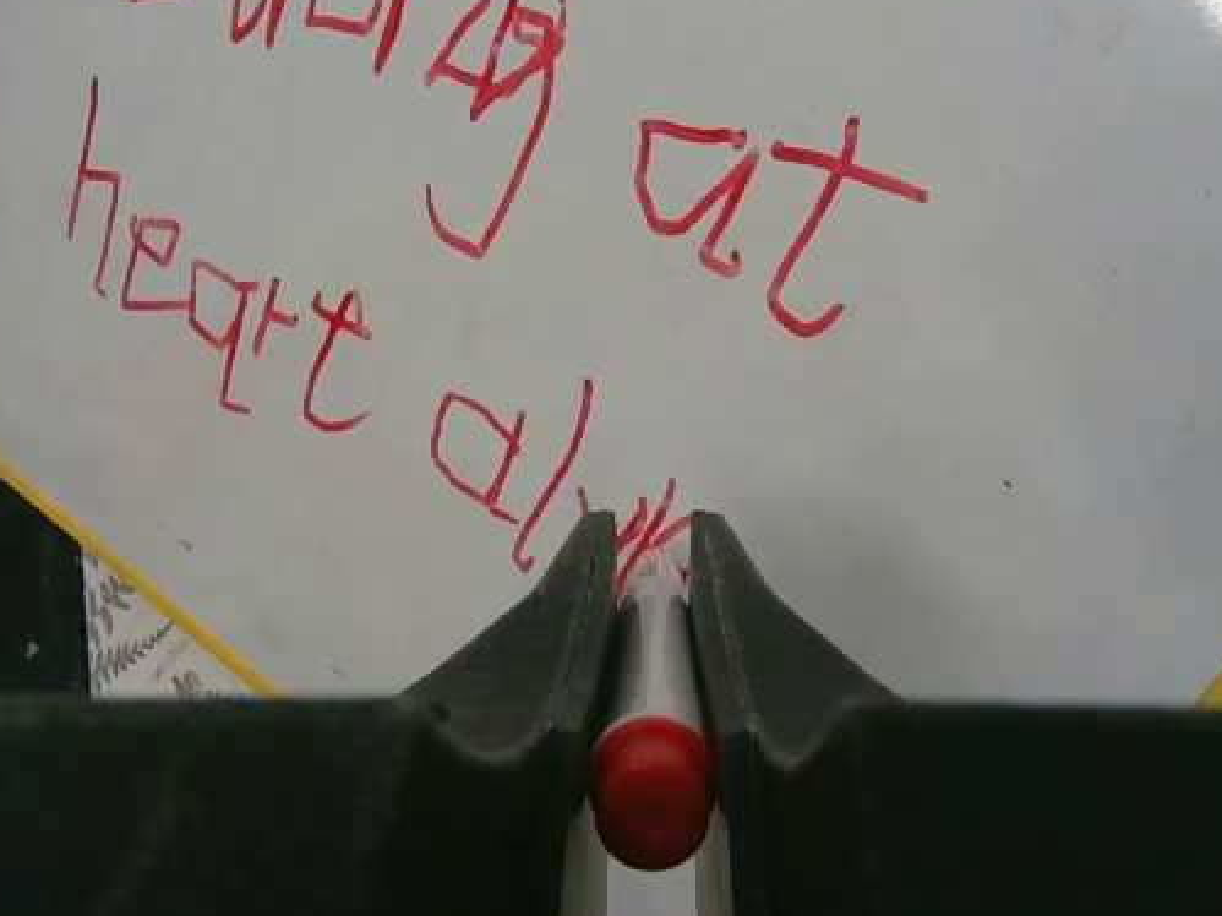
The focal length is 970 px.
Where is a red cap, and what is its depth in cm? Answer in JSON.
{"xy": [652, 772], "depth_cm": 7.8}
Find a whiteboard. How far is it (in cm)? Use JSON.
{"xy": [1034, 422], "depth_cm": 16.7}
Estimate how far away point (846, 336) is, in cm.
17.8
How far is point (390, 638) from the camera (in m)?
0.250
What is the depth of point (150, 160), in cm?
24.4
